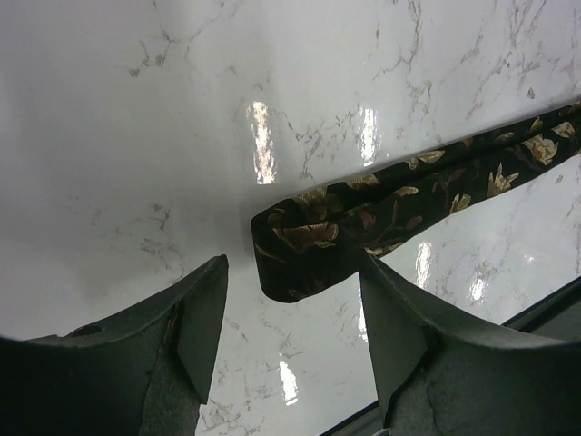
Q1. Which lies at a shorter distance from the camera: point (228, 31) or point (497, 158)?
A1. point (228, 31)

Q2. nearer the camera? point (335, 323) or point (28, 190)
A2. point (28, 190)

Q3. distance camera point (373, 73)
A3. 7.0 inches

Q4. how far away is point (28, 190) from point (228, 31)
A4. 3.7 inches

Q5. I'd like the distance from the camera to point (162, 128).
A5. 5.4 inches

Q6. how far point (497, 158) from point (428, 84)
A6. 3.0 inches

